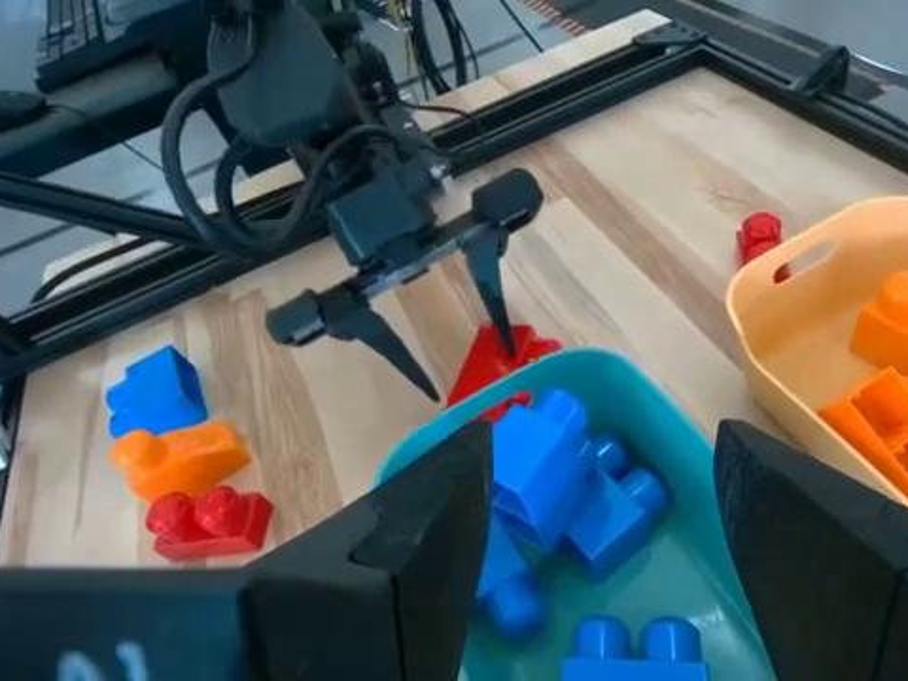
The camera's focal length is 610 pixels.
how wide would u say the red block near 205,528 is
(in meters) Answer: Around 0.039 m.
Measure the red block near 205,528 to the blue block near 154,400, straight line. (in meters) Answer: Around 0.129 m.
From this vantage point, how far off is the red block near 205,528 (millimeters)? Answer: Around 368 mm.
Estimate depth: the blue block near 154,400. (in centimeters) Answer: Around 44.1 cm.
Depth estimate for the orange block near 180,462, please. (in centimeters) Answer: Around 39.0 cm.
